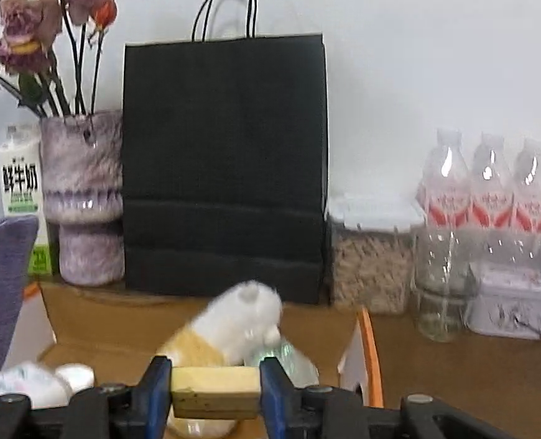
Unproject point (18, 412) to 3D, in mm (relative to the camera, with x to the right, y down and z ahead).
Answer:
(-48, 37, 75)

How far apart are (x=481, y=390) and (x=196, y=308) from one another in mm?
285

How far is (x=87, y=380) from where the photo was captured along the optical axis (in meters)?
0.36

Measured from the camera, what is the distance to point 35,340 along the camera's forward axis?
1.361ft

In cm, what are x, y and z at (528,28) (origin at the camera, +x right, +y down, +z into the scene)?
(35.9, -26.6, 52.7)

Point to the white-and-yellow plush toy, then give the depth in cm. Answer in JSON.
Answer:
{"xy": [232, 325], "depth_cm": 35.0}

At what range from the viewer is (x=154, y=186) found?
0.56m

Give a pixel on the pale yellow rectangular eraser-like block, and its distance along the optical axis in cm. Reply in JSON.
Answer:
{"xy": [212, 390], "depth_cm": 12.1}

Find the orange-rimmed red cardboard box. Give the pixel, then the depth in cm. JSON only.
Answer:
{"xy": [367, 357], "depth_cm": 32.9}

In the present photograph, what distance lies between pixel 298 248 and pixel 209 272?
0.12 m

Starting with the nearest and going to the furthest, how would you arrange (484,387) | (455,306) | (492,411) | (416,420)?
(416,420) < (492,411) < (484,387) < (455,306)

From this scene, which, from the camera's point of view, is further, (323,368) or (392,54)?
(392,54)

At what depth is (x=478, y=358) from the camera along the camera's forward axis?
445mm

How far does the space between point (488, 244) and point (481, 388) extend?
210 mm

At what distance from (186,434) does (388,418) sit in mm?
248

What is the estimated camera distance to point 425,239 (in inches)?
20.64

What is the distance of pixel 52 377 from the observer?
1.055ft

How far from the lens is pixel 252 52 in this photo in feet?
1.65

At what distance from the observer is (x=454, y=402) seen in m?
0.37

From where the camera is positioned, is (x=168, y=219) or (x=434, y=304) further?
(x=168, y=219)
